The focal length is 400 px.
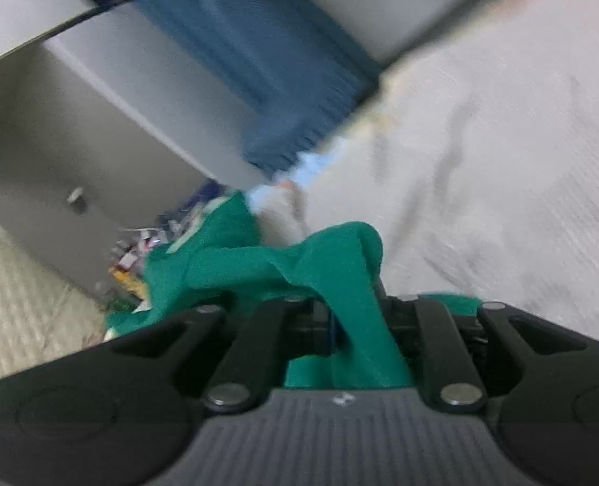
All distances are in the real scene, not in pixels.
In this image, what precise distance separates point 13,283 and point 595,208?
4.458 ft

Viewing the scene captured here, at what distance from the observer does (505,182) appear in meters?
0.242

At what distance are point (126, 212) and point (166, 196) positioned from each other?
19.8 centimetres

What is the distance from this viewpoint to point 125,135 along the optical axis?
1256mm

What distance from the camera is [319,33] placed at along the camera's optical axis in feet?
4.931

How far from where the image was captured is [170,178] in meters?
1.368

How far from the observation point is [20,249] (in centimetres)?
111.7

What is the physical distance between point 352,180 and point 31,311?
1096 mm

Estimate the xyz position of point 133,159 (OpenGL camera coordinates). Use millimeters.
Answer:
(-600, 280, -1314)

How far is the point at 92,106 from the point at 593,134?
1395 millimetres

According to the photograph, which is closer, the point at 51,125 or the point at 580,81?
the point at 580,81

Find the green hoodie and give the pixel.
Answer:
(340, 272)

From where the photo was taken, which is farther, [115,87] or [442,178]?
[115,87]

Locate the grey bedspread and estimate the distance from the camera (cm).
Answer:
(581, 175), 19.5 cm

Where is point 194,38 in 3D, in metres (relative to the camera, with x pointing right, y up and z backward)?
(-0.563, 1.020, -1.785)

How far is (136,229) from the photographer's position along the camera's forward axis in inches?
58.85

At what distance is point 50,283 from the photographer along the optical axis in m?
1.130

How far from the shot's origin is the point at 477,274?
22.9cm
